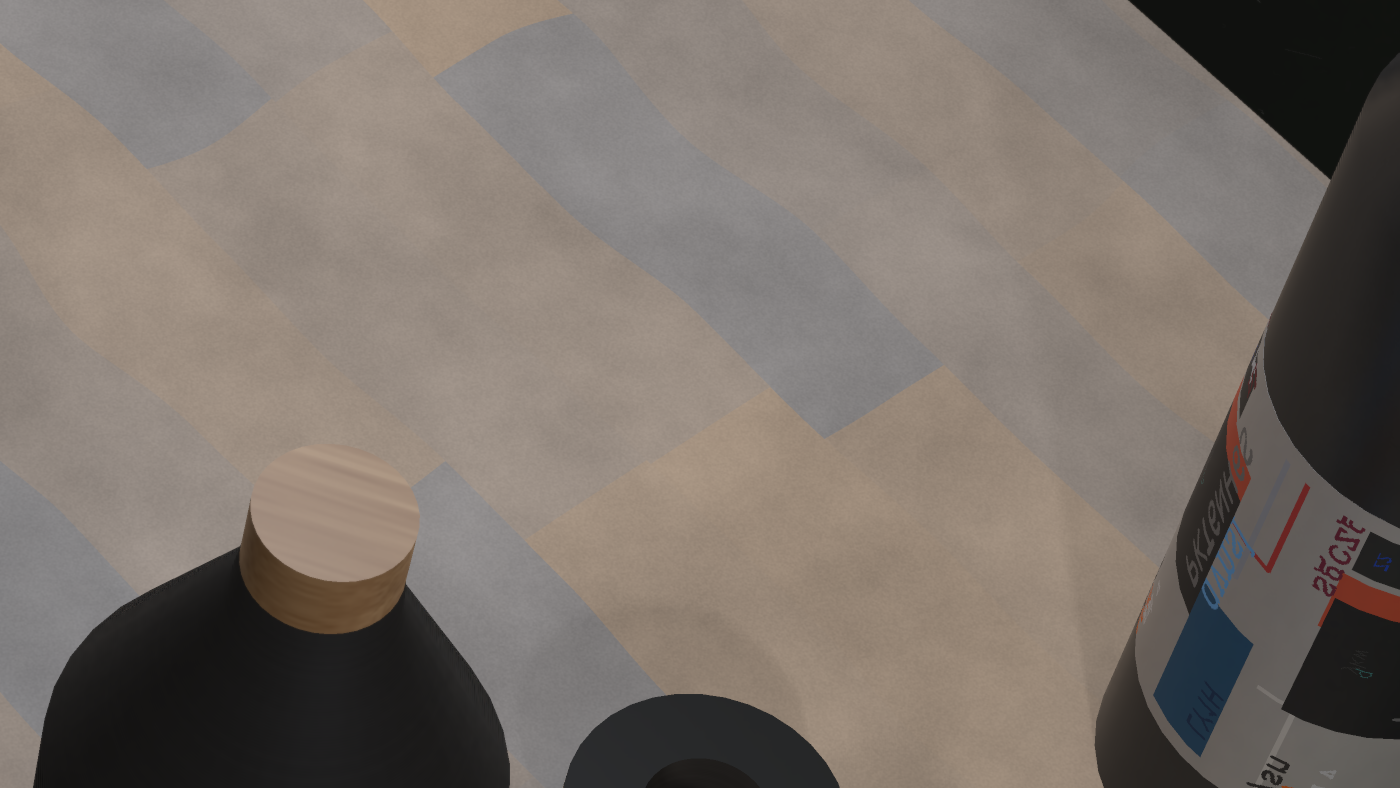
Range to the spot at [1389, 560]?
approx. 1.2 m

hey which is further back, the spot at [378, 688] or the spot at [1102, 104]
the spot at [1102, 104]

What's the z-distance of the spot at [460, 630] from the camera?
approx. 1.3 m

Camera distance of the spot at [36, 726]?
approx. 1.3 m

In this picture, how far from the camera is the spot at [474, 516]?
approx. 1.3 m

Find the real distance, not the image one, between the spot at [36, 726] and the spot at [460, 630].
approx. 0.1 m

